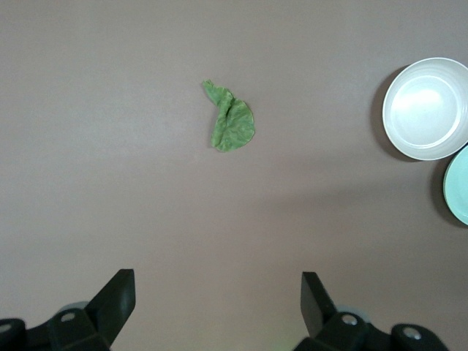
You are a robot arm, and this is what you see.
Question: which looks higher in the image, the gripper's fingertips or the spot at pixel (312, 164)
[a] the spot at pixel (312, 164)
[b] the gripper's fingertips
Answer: [a]

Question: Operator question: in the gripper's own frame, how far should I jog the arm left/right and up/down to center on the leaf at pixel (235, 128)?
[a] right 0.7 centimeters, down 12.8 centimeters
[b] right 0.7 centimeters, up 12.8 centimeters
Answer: [b]

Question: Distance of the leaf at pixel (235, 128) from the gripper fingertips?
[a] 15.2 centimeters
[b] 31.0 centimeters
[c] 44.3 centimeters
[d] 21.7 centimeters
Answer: [c]

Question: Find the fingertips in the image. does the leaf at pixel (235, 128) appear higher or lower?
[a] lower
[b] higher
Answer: [b]

